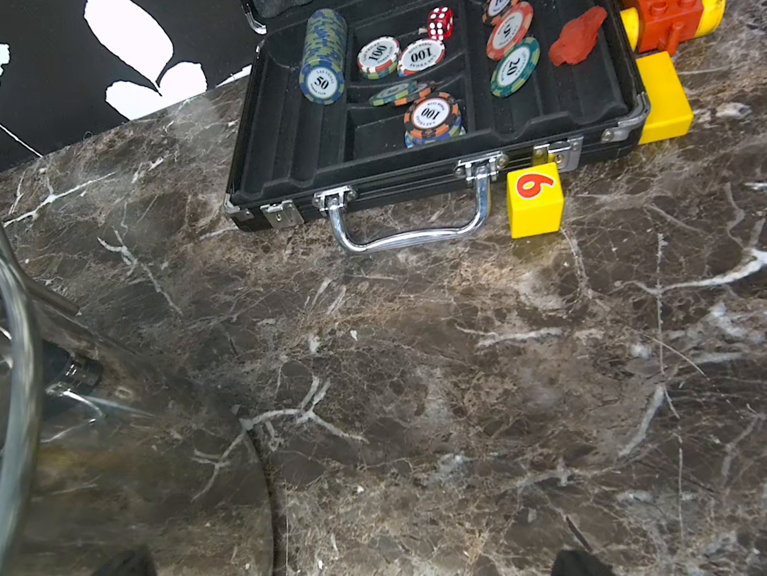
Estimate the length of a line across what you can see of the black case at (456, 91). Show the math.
Actual size ≈ 30.2 cm
Opposite edges: (246, 92), (644, 91)
Apparent size = √((644 − 246)² + (92 − 91)²) = 398 px
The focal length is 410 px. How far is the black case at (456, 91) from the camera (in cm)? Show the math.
Depth = focal length × actual size / apparent size = 410 × 30.2 / 398 = 31.1 cm
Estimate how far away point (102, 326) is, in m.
0.364
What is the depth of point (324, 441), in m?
0.255
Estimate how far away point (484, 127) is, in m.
0.285
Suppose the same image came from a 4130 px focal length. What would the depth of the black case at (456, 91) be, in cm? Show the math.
Depth = focal length × actual size / apparent size = 4130 × 30.2 / 398 = 313.4 cm
